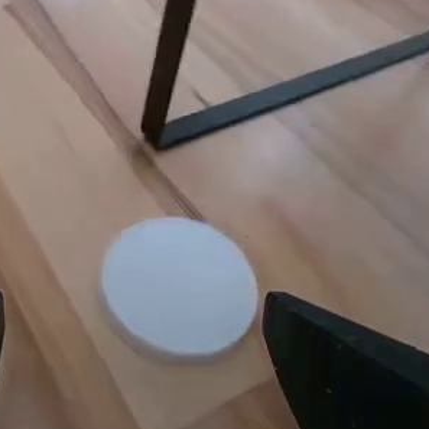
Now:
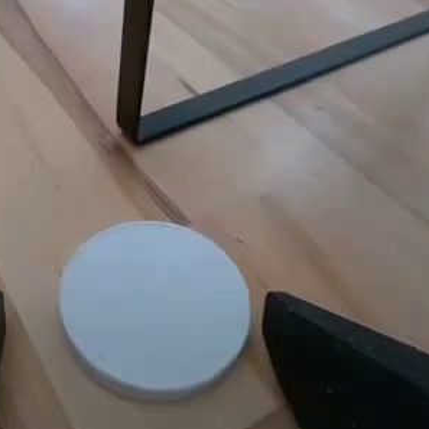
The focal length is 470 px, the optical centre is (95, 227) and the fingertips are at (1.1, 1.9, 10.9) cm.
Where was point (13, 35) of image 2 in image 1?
[42, 40]
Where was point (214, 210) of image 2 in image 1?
[225, 209]
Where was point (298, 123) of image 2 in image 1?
[295, 137]
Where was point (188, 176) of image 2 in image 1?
[202, 180]
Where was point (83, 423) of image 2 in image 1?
[124, 381]
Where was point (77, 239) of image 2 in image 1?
[113, 230]
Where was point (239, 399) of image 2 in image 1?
[247, 362]
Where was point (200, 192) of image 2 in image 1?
[212, 194]
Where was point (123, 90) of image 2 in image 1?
[151, 100]
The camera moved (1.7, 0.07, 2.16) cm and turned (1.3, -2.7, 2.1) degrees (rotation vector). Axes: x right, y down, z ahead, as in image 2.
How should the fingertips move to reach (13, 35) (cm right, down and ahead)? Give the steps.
Same point in image 1: (42, 40)
Lens distortion: small
Corrected for the turn = (42, 40) rotated by (-1.3, 2.7, -2.1) degrees = (58, 55)
Parallax in x = 58 − 13 = 45 px
Pixels from centre = 58 − 95 = -37 px
Depth = (focal length × move right − pixels from centre × move ahead) ÷ parallax = (470 × 1.7 − (-37) × 2.16) ÷ 45 = (799 − (-79.92)) ÷ 45 = 878.92 ÷ 45 = 19.5 cm
Right of the camera = (x − centre x) × depth ÷ focal length = (13 − 95) × 19.5 ÷ 470 = -3.4 cm
Down from the camera = (y − centre y) × depth ÷ focal length = (35 − 227) × 19.5 ÷ 470 = -8.0 cm
From the fingertips = (right, down, depth) − fingertips = (-3.4, -8.0, 19.5) − (1.1, 1.9, 10.9) = (-4.5, -9.9, 8.6) cm
Between the fingers? no
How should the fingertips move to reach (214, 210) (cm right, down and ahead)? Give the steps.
Same point in image 1: (225, 209)
Lens distortion: small
Corrected for the turn = (225, 209) rotated by (-1.3, 2.7, -2.1) degrees = (249, 214)
Parallax in x = 249 − 214 = 35 px
Pixels from centre = 249 − 95 = 154 px
Depth = (focal length × move right − pixels from centre × move ahead) ÷ parallax = (470 × 1.7 − 154 × 2.16) ÷ 35 = (799 − 332.64) ÷ 35 = 466.36 ÷ 35 = 13.3 cm
Right of the camera = (x − centre x) × depth ÷ focal length = (214 − 95) × 13.3 ÷ 470 = 3.4 cm
Down from the camera = (y − centre y) × depth ÷ focal length = (210 − 227) × 13.3 ÷ 470 = -0.5 cm
From the fingertips = (right, down, depth) − fingertips = (3.4, -0.5, 13.3) − (1.1, 1.9, 10.9) = (2.3, -2.4, 2.4) cm
Between the fingers? no
